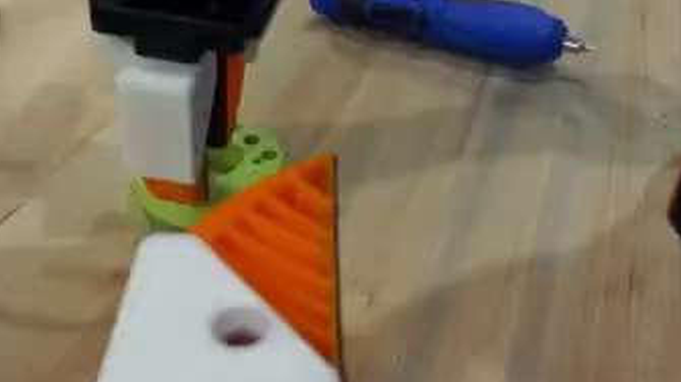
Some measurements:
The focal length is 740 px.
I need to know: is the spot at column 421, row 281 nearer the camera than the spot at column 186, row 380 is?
no
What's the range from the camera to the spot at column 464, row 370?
roughly 0.35 m
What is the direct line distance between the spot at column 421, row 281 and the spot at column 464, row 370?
roughly 0.06 m
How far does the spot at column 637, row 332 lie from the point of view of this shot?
roughly 0.37 m
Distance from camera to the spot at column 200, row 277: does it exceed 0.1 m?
yes
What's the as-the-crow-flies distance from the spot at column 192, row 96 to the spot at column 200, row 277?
roughly 0.19 m
